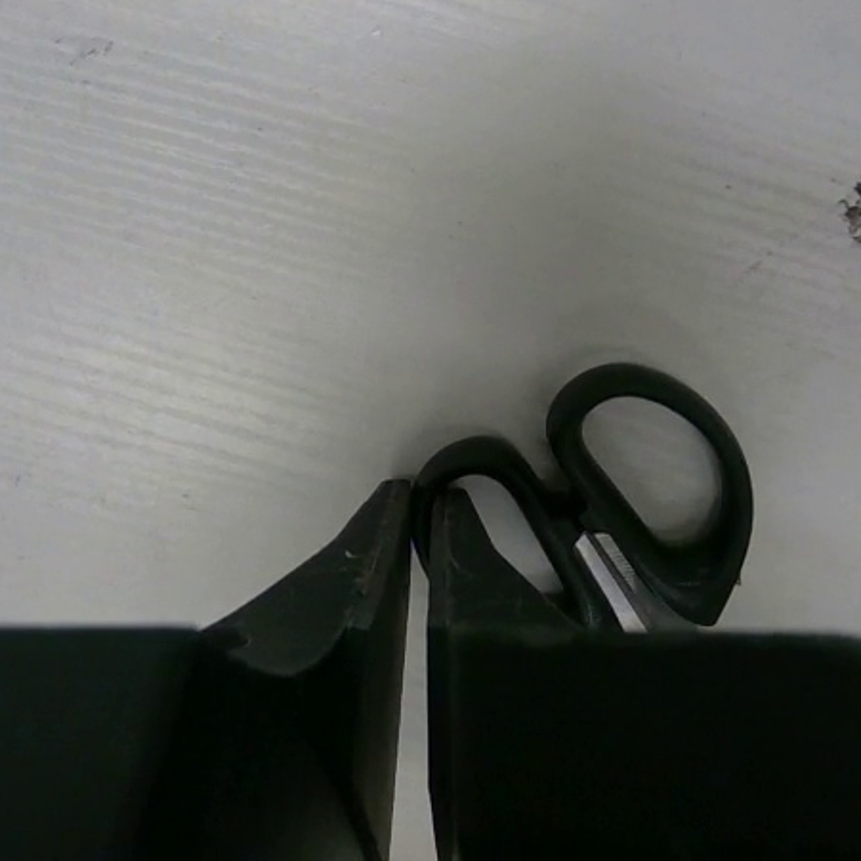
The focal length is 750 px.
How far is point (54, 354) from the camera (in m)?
0.138
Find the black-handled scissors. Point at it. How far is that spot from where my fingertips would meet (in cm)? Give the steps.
Where the fingertips would meet: pixel (421, 499), depth ≈ 14.9 cm
Black-handled scissors: pixel (629, 579), depth ≈ 15.0 cm
Forward = object depth − fingertip depth = 15.0 − 14.9 = 0.1 cm
Right of the fingertips ≈ 4.2 cm
Down from the fingertips ≈ 1.6 cm
Straight-line distance = √(forward² + right² + down²) = √(0.1² + 4.2² + 1.6²) = 4.5 cm
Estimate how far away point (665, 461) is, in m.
0.144
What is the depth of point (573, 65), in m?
0.116
